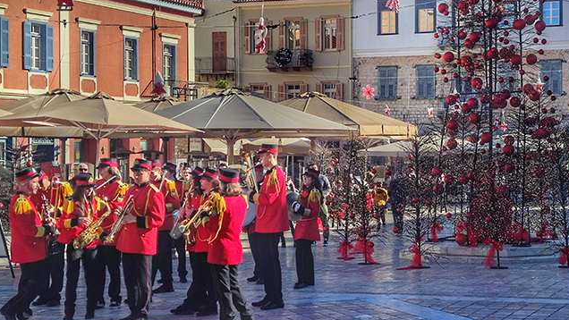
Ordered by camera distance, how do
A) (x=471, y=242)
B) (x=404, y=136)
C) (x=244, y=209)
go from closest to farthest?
(x=244, y=209) → (x=471, y=242) → (x=404, y=136)

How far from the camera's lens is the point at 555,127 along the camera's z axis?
50.1 feet

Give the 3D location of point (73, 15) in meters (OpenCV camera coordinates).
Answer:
(-7.38, -5.09, 34.44)

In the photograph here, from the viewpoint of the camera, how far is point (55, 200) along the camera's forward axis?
34.6ft

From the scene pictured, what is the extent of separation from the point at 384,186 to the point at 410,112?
69.9ft

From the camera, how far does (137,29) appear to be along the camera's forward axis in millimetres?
37249

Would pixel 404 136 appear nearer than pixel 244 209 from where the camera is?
No

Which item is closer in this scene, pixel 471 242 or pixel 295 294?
pixel 295 294

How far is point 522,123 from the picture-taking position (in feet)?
45.2

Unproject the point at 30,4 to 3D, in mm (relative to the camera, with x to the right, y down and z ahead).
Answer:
(-8454, -5231, 32854)

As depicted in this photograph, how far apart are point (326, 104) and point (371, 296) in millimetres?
10723

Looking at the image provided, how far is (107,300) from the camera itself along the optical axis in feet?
37.6

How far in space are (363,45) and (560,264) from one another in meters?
32.4

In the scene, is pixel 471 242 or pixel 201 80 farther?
pixel 201 80

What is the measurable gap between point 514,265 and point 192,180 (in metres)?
5.24

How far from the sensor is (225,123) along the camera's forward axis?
641 inches

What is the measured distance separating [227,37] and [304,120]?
31689 millimetres

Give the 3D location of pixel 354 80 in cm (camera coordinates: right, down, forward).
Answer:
(331, -373, 4525)

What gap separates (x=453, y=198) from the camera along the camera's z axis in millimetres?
16449

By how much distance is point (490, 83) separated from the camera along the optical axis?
45.7 ft

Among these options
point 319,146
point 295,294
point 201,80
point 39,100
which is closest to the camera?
point 295,294

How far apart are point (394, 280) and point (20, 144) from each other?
2108 cm

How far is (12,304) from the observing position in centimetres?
927
